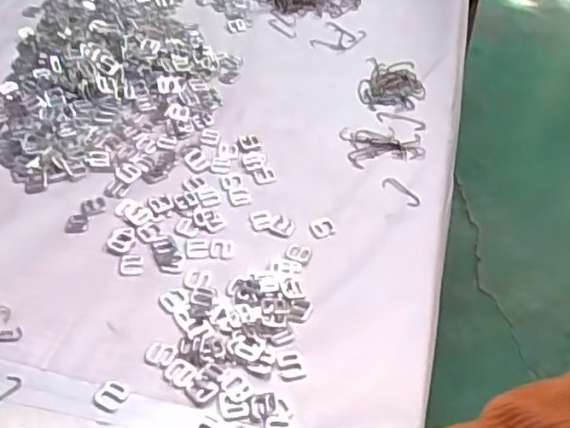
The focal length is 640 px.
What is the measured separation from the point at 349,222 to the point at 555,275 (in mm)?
1214

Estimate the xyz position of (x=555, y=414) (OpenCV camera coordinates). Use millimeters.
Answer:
(129, 95, 299)

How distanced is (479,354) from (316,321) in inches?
40.64

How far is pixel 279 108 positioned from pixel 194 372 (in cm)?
29.3

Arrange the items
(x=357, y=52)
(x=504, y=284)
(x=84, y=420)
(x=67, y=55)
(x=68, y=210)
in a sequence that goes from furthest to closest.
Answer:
(x=504, y=284), (x=357, y=52), (x=67, y=55), (x=68, y=210), (x=84, y=420)

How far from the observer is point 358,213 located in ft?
1.713

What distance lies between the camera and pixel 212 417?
388 millimetres

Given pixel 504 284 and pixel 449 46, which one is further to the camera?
pixel 504 284

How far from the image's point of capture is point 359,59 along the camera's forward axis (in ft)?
2.256

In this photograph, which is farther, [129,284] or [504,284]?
[504,284]

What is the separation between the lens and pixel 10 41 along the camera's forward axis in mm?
667

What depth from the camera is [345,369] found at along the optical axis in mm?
419

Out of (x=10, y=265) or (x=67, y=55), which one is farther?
(x=67, y=55)

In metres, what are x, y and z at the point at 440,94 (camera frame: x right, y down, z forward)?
(0.157, -0.120, 0.644)

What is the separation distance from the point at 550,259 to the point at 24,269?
1.427m

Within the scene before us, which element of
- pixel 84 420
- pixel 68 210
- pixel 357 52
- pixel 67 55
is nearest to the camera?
pixel 84 420

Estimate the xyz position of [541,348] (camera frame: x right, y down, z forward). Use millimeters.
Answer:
(565, 297, 1392)

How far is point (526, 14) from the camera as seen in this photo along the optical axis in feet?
8.448

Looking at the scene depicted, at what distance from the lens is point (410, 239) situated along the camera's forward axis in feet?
1.645

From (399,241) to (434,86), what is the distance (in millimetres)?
225

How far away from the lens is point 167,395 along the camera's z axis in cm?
39.7

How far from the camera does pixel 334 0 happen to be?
30.46 inches

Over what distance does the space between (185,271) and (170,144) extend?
0.462ft
